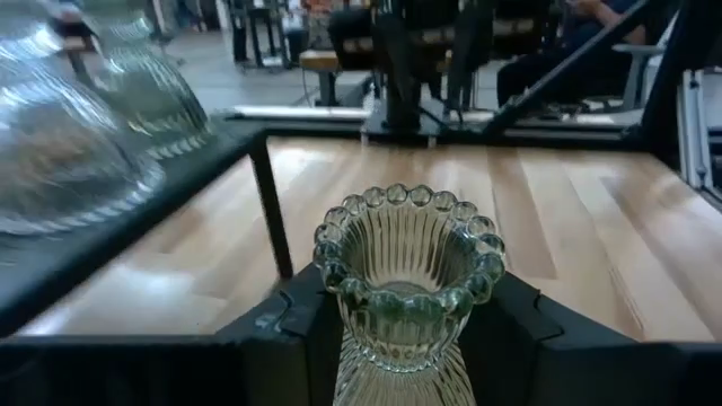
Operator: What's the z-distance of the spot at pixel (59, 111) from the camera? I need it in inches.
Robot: 6.0 in.
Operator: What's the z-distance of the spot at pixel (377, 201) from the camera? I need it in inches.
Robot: 3.6 in.
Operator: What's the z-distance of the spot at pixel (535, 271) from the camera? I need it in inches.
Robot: 14.1 in.
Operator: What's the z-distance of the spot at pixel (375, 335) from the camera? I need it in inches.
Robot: 3.0 in.
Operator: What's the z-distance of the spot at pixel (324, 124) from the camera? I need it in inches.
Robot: 27.5 in.
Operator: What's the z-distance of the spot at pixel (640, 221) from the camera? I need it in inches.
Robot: 17.3 in.
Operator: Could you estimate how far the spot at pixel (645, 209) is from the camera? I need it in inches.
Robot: 18.3 in.
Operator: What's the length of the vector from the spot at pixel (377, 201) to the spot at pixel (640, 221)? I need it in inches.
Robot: 19.0 in.
